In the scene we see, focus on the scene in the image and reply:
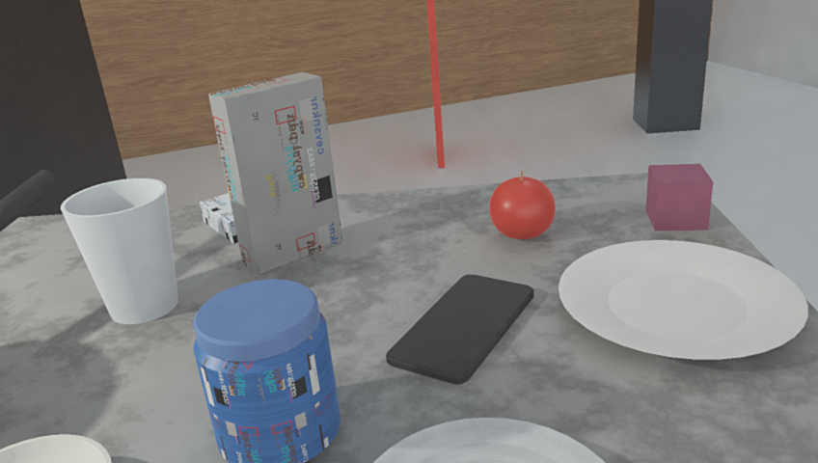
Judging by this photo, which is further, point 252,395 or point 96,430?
point 96,430

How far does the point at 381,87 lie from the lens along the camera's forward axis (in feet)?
14.182

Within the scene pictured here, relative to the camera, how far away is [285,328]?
1.426ft

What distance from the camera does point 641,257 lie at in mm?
672

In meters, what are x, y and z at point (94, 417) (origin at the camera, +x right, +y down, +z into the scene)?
(-0.238, 0.140, 0.537)

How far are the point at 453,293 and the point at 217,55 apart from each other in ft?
11.936

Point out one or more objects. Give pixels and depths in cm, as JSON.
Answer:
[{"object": "phone", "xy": [460, 329], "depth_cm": 59.0}, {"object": "block", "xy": [678, 197], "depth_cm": 72.5}]

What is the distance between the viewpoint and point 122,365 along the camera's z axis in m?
0.598

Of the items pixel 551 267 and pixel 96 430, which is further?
pixel 551 267

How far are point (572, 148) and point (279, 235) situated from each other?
303.4cm

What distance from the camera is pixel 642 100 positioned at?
369.9 cm

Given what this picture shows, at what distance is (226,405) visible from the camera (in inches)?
17.51

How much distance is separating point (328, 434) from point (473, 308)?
192mm

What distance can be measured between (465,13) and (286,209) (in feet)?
12.622

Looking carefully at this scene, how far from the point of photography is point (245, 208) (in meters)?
0.694

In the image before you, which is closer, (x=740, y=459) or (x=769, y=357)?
(x=740, y=459)

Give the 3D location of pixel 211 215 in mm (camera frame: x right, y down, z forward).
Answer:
(-230, -19, 830)

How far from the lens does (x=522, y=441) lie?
0.459 meters
